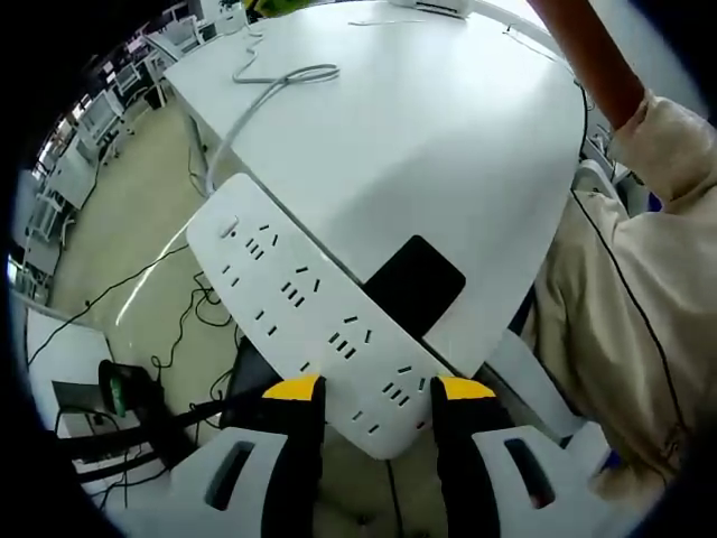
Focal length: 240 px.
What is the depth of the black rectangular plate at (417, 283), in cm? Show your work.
Real size ≈ 5.1 cm
Edges: (388, 260), (444, 311)
Size in pixels = sqrt((444 - 388)^2 + (311 - 260)^2) = 76 px
Distance = focal length * real size / size in pixels = 240 * 5.1 / 76 = 16.1 cm
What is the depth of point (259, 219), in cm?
14.8
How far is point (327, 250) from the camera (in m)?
0.159
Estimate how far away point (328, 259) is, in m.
0.143
